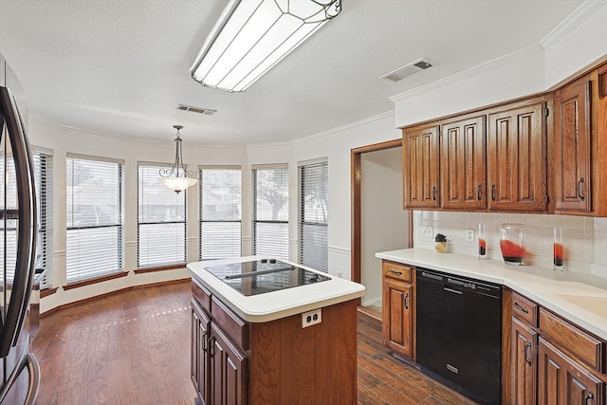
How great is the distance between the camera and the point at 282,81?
107 inches

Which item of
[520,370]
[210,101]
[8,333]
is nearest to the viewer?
[8,333]

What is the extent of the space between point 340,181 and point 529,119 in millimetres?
2505

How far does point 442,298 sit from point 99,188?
486cm

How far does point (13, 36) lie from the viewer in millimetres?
1990

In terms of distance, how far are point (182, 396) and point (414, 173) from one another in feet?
9.16

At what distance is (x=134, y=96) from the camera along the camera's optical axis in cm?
309

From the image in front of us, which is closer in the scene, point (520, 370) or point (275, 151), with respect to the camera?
point (520, 370)

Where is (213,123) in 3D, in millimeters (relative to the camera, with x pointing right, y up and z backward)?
(-1190, 1045, -4211)

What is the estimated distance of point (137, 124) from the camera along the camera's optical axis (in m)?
4.22

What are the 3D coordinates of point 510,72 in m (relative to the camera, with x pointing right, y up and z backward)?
(1.54, 0.97, -2.36)

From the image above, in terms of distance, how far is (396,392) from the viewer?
249 cm

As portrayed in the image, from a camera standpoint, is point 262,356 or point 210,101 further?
point 210,101

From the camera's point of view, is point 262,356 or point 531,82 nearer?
point 262,356

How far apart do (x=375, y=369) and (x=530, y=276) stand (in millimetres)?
1484

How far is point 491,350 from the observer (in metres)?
2.24

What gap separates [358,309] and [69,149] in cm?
452

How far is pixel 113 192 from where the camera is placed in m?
4.99

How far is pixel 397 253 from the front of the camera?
311 centimetres

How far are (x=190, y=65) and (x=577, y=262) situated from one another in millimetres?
3236

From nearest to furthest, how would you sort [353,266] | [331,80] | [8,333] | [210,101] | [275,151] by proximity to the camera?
[8,333]
[331,80]
[210,101]
[353,266]
[275,151]

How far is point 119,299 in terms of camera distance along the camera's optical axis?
4.74 metres

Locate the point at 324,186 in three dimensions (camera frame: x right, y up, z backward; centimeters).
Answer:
(33, 25, -486)
